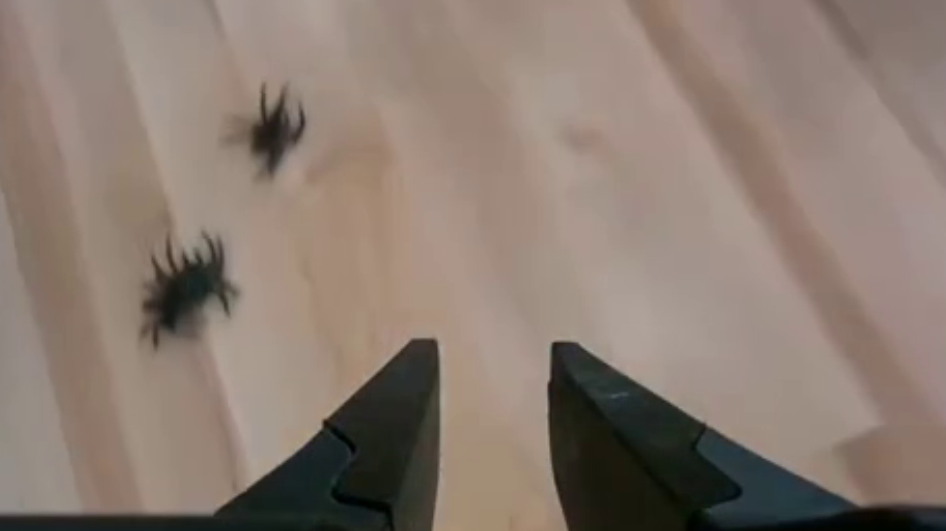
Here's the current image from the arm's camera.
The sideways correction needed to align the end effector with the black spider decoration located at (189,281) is 10 centimetres left.
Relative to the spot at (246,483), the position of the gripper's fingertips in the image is higher.
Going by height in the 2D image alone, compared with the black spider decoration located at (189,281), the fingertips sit lower.
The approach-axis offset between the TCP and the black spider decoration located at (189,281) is 13 centimetres.
